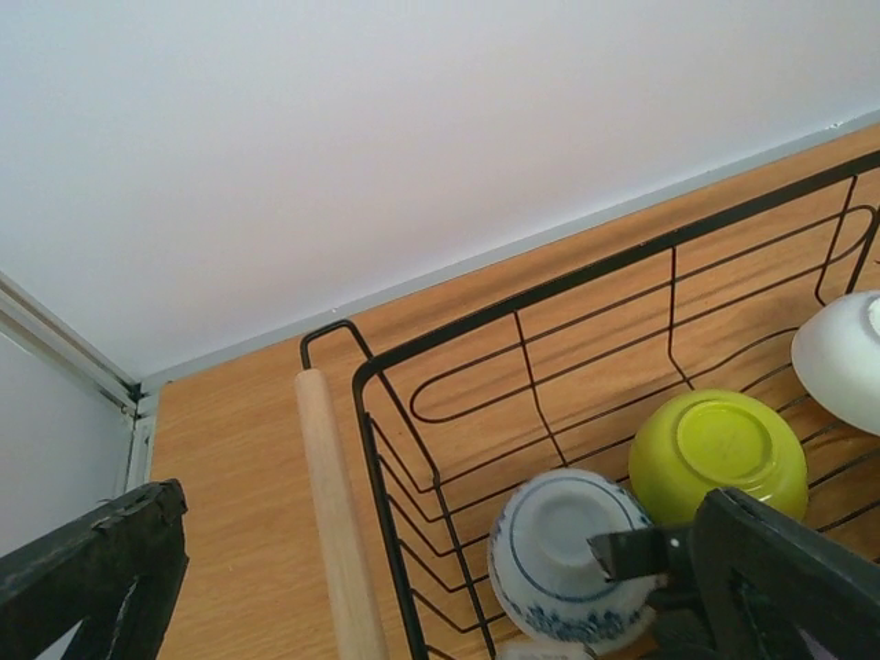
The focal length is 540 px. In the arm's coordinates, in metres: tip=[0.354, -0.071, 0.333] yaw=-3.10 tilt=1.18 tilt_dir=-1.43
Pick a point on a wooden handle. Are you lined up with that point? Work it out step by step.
Wooden handle: at (359, 635)
Where the gripper would land if it went straight down: below the picture
Gap right in the picture ≈ -0.062 m
Gap up in the picture ≈ 0.009 m
Picture right, in the arm's axes = (cos(yaw), sin(yaw)) = (cos(-3.10), sin(-3.10)) = (-0.999, -0.042)
Picture up, in the arm's axes = (-sin(yaw), cos(yaw)) = (0.042, -0.999)
Move = gap right × picture right + gap up × picture up = -0.062 × (-0.999, -0.042) + 0.009 × (0.042, -0.999) = (0.062, -0.006) m
Goal = tip + move = (0.354, -0.071) + (0.062, -0.006) = (0.416, -0.077) m
Length of the move = √(0.062² + (-0.006)²) = 0.062 m
Lined up (within 0.02 m)? 0.062 ≥ 0.02, so no
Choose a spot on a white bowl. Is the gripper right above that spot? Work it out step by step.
White bowl: at (835, 347)
Where the gripper would land if it went straight down: below the picture
Gap right in the picture ≈ 0.216 m
Gap up in the picture ≈ 0.193 m
Picture right, in the arm's axes = (cos(yaw), sin(yaw)) = (cos(-3.10), sin(-3.10)) = (-0.999, -0.042)
Picture up, in the arm's axes = (-sin(yaw), cos(yaw)) = (0.042, -0.999)
Move = gap right × picture right + gap up × picture up = 0.216 × (-0.999, -0.042) + 0.193 × (0.042, -0.999) = (-0.208, -0.202) m
Goal = tip + move = (0.354, -0.071) + (-0.208, -0.202) = (0.146, -0.273) m
Length of the move = √((-0.208)² + (-0.202)²) = 0.290 m
Lined up (within 0.02 m)? 0.290 ≥ 0.02, so no
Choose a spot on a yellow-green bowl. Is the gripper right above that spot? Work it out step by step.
Yellow-green bowl: at (710, 439)
Where the gripper would land if it went straight down: below the picture
Gap right in the picture ≈ 0.119 m
Gap up in the picture ≈ 0.136 m
Picture right, in the arm's axes = (cos(yaw), sin(yaw)) = (cos(-3.10), sin(-3.10)) = (-0.999, -0.042)
Picture up, in the arm's axes = (-sin(yaw), cos(yaw)) = (0.042, -0.999)
Move = gap right × picture right + gap up × picture up = 0.119 × (-0.999, -0.042) + 0.136 × (0.042, -0.999) = (-0.113, -0.141) m
Goal = tip + move = (0.354, -0.071) + (-0.113, -0.141) = (0.241, -0.212) m
Length of the move = √((-0.113)² + (-0.141)²) = 0.181 m
Lined up (within 0.02 m)? 0.181 ≥ 0.02, so no
